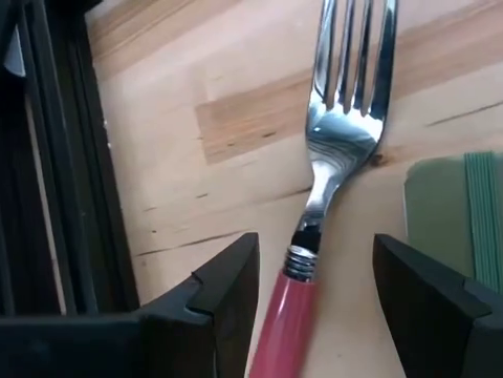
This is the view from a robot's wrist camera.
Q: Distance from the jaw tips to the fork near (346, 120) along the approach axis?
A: around 15 millimetres
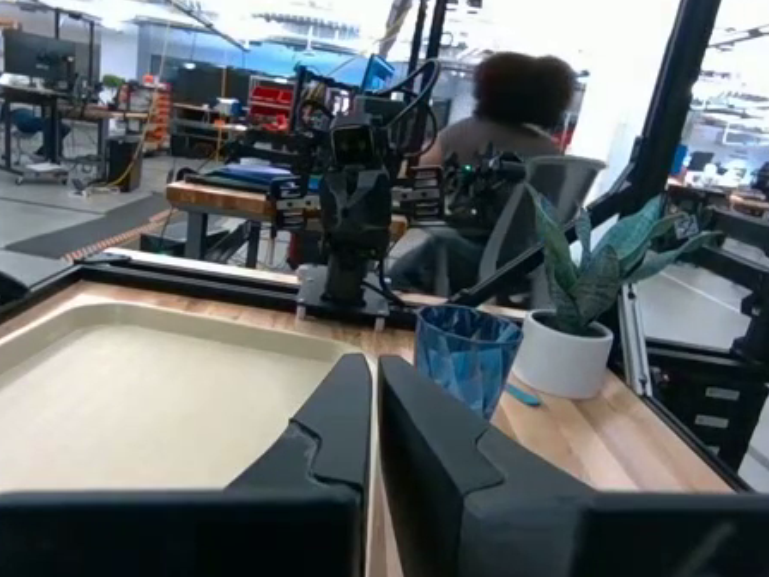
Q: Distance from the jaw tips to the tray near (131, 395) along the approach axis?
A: around 331 millimetres
